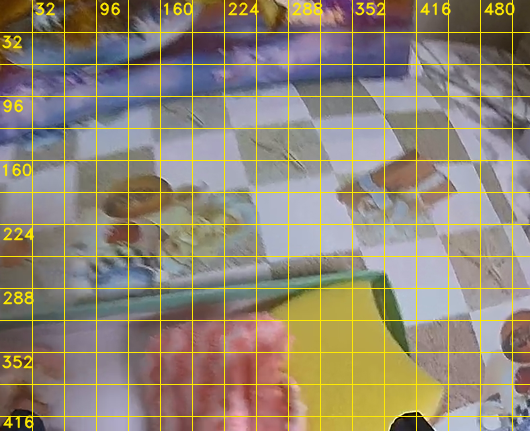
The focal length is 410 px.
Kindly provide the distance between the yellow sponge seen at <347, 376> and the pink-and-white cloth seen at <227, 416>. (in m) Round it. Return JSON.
{"answer_m": 0.06}

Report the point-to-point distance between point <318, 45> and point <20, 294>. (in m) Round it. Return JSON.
{"answer_m": 0.32}

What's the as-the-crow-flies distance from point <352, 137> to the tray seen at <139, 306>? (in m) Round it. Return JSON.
{"answer_m": 0.22}

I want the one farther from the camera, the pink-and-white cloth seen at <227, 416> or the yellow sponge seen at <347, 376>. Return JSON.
{"answer": "yellow sponge"}

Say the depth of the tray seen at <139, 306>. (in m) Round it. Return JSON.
{"answer_m": 0.23}

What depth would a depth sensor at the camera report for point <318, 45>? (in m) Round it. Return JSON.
{"answer_m": 0.35}

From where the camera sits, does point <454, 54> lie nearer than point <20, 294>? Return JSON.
{"answer": false}

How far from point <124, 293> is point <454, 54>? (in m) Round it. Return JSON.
{"answer_m": 0.44}

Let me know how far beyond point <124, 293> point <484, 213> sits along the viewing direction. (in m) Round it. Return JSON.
{"answer_m": 0.05}

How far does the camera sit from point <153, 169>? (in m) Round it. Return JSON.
{"answer_m": 0.31}

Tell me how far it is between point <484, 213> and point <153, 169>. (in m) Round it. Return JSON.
{"answer_m": 0.27}

